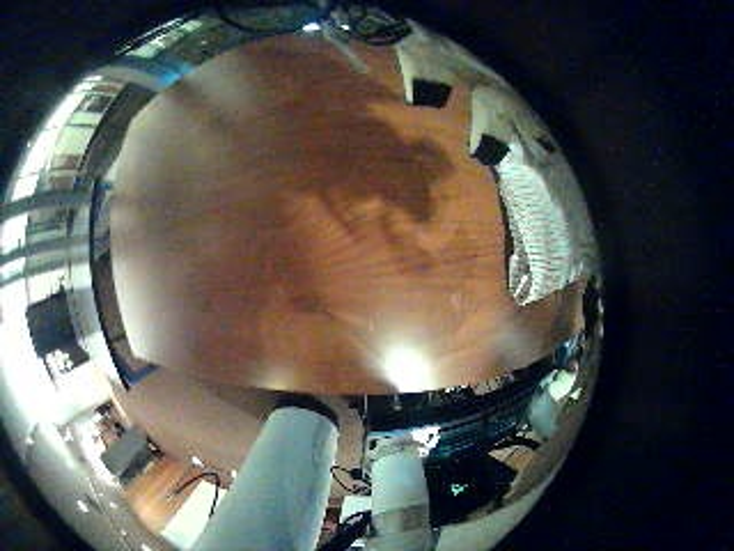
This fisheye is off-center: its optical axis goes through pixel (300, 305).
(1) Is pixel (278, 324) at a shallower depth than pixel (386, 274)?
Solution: no
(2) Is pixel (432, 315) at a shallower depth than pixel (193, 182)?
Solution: yes
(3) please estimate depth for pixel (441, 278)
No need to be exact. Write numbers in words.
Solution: twelve centimetres
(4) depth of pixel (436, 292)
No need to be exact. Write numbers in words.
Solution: twelve centimetres
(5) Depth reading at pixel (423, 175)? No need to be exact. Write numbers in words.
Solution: ten centimetres
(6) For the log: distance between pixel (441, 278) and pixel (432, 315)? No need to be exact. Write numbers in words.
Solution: three centimetres
